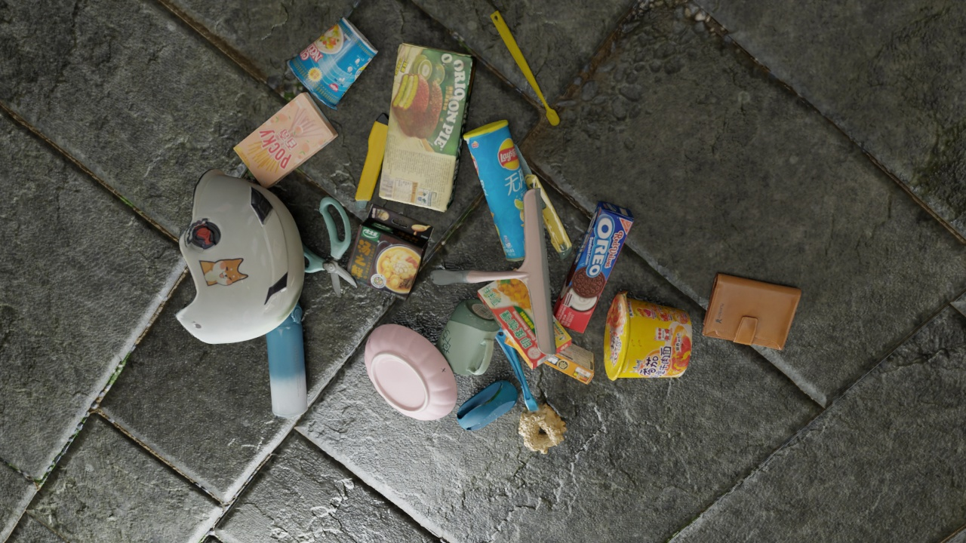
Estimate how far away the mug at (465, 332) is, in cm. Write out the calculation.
Edges: (469, 299), (469, 375)
Real size across the view ~ 12.7 cm
Size in pixels = 375 - 299 = 76 px
Focal length ~ 690 px
Depth = focal length * real size / size in pixels = 690 * 12.7 / 76 = 115.3 cm
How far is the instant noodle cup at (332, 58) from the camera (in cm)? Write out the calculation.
Edges: (306, 88), (363, 34)
Real size across the view ~ 11.8 cm
Size in pixels = sqrt((363 - 306)**2 + (88 - 34)**2) = 79 px
Depth = focal length * real size / size in pixels = 690 * 11.8 / 79 = 103.1 cm
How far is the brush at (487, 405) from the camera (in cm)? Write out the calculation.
Edges: (459, 425), (515, 386)
Real size across the view ~ 11.7 cm
Size in pixels = sqrt((515 - 459)**2 + (425 - 386)**2) = 68 px
Depth = focal length * real size / size in pixels = 690 * 11.7 / 68 = 118.7 cm
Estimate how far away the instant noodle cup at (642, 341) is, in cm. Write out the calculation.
Edges: (604, 335), (692, 335)
Real size across the view ~ 14.0 cm
Size in pixels = 692 - 604 = 88 px
Depth = focal length * real size / size in pixels = 690 * 14.0 / 88 = 109.8 cm
